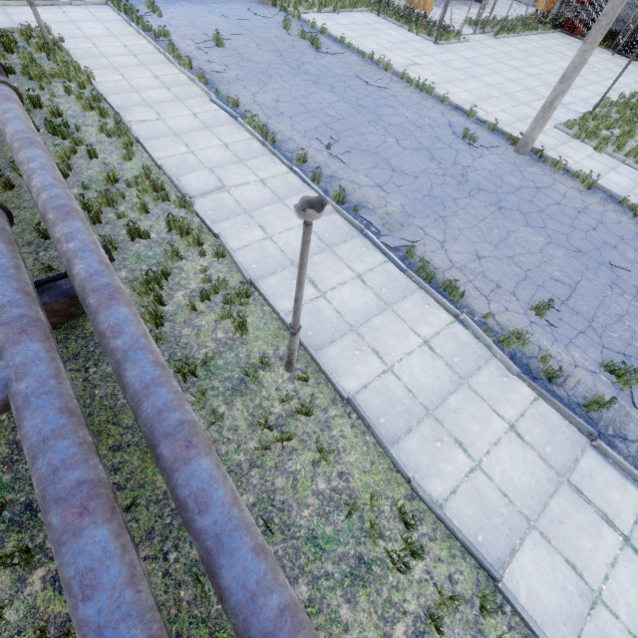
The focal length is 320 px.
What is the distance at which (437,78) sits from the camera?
15.0 metres

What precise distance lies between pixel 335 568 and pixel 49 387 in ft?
13.4

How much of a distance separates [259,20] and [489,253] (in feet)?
58.4

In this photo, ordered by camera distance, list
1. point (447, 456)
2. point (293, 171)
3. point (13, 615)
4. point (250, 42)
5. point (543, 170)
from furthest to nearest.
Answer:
1. point (250, 42)
2. point (543, 170)
3. point (293, 171)
4. point (447, 456)
5. point (13, 615)

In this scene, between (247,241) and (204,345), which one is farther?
(247,241)

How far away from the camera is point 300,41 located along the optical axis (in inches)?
609

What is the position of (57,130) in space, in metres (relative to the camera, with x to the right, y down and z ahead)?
(-6.70, -4.83, 8.16)

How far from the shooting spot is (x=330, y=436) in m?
4.96

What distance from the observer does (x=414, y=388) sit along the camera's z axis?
562 centimetres

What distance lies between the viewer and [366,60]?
15.2m

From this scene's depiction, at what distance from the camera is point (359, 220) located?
26.6 feet

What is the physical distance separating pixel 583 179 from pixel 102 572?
15139 millimetres

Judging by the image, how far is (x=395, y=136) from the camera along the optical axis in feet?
36.3

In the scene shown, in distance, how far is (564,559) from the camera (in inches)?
174

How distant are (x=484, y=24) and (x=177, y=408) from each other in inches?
1192

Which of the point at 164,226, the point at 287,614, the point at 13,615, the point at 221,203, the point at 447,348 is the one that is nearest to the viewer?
the point at 287,614

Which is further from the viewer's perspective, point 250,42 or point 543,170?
point 250,42

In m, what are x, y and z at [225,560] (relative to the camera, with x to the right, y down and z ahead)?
(-0.86, 2.23, 2.94)

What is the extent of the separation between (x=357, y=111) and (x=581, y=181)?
8.16 m

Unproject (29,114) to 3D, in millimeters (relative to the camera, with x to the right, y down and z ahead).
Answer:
(-7865, -5564, 8664)

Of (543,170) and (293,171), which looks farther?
(543,170)

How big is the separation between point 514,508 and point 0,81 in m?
13.2

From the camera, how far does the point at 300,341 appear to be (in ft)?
19.0
